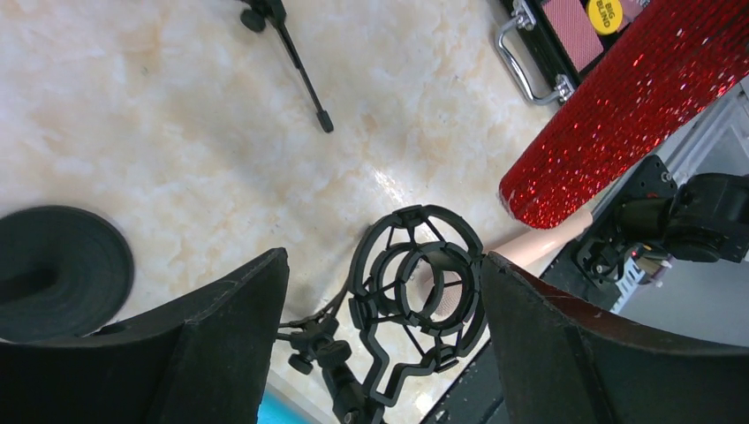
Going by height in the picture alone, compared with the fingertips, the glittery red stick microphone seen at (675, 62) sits higher.
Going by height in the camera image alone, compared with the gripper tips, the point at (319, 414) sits lower.
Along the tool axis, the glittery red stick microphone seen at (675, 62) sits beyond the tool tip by 1.1 inches.
